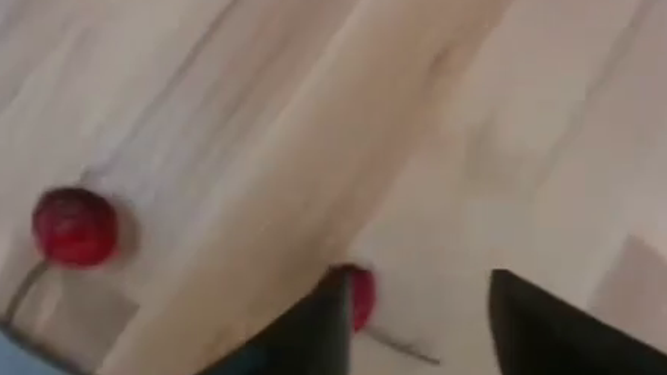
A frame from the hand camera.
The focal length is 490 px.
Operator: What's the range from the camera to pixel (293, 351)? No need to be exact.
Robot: Around 69 mm
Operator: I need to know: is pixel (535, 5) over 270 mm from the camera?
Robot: Nope
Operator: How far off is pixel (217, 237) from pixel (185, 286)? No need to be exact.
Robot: Around 18 mm
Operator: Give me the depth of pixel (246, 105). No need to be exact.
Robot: Around 163 mm
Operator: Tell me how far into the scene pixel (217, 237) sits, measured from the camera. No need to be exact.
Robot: Around 158 mm
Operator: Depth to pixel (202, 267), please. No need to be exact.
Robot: Around 157 mm
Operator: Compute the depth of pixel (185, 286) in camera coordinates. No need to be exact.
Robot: Around 155 mm
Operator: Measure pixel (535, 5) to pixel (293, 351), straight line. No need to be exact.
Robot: Around 166 mm
